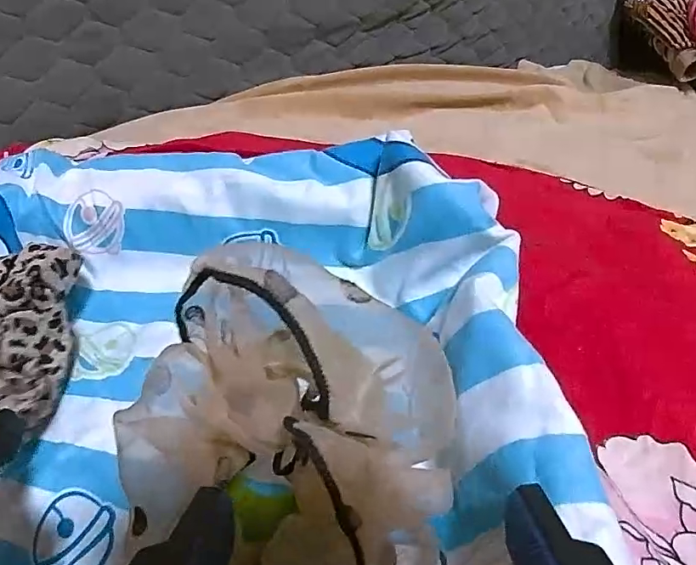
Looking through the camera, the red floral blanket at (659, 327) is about 9 inches away.
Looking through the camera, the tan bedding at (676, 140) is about 22 inches away.
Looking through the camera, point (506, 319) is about 6 inches away.
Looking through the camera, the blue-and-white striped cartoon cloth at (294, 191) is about 9 inches away.
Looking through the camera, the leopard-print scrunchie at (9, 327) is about 7 inches away.
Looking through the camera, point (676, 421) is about 7 inches away.
